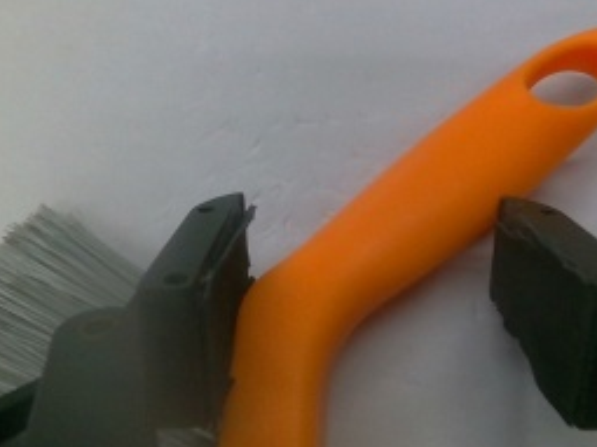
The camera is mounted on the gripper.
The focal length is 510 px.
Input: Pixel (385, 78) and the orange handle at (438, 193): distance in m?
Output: Measured point to point, pixel (385, 78) and the orange handle at (438, 193) are 0.060m apart.
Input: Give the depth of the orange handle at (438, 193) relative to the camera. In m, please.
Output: The orange handle at (438, 193) is at a depth of 0.090m.
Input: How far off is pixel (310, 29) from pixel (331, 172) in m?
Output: Pixel (310, 29) lies at a distance from pixel (331, 172) of about 0.051m.
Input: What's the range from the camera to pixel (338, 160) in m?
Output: The estimated depth of pixel (338, 160) from the camera is 0.128m.
